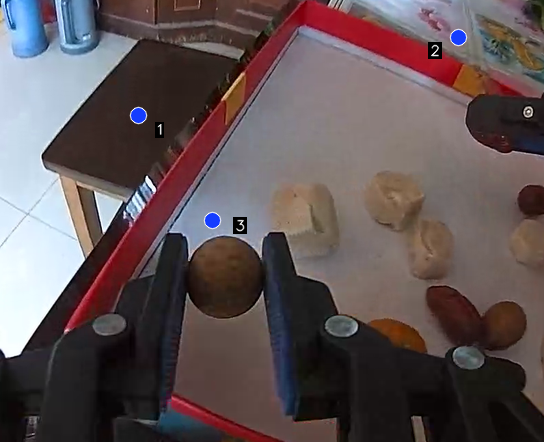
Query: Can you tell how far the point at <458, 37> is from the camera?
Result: 35.4 cm.
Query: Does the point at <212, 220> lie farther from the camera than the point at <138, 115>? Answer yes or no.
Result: No.
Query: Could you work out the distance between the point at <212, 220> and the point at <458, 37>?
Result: 32.5 cm.
